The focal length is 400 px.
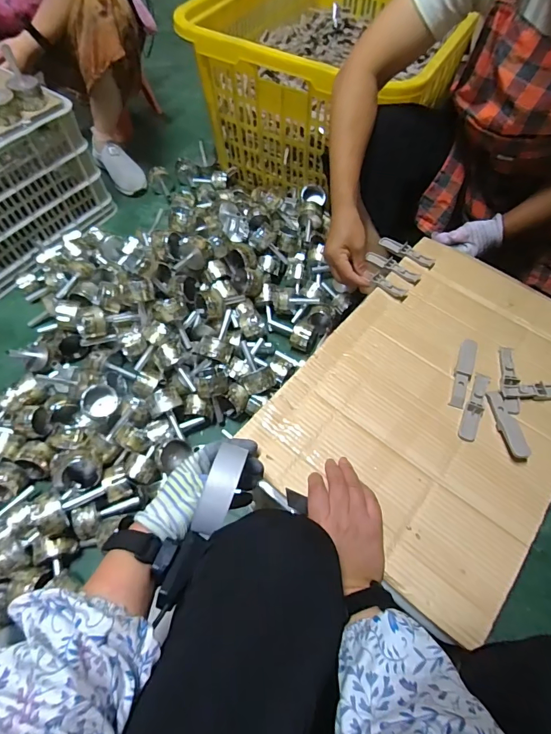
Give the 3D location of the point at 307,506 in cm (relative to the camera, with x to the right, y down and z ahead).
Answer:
(3.6, 15.4, 44.1)

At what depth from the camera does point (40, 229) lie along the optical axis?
1.016 meters

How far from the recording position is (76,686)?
0.960ft

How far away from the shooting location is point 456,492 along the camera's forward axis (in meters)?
0.474

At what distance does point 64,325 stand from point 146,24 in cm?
87.5

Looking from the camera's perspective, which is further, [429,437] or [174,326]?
[174,326]

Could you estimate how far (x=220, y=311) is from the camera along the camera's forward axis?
858 mm

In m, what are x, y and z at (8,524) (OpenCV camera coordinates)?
(-0.447, 0.266, 0.699)

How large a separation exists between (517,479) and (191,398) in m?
0.568

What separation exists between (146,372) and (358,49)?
0.670 metres

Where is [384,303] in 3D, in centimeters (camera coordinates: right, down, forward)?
(17.4, -9.8, 62.5)

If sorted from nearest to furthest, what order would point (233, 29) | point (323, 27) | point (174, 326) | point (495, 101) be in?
1. point (495, 101)
2. point (174, 326)
3. point (233, 29)
4. point (323, 27)

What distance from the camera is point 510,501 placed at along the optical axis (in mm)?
468

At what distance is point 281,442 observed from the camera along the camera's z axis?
1.680ft

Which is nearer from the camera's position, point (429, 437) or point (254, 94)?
point (429, 437)

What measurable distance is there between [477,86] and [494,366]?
0.437 metres

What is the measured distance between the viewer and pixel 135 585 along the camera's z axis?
385 mm

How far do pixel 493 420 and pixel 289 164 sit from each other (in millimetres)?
831

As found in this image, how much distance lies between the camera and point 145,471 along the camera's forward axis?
744 mm

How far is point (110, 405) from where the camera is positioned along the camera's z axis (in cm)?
79.0

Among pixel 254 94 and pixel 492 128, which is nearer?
pixel 492 128

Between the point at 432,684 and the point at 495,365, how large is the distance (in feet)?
1.326

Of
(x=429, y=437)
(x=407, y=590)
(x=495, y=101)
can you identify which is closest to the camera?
(x=407, y=590)
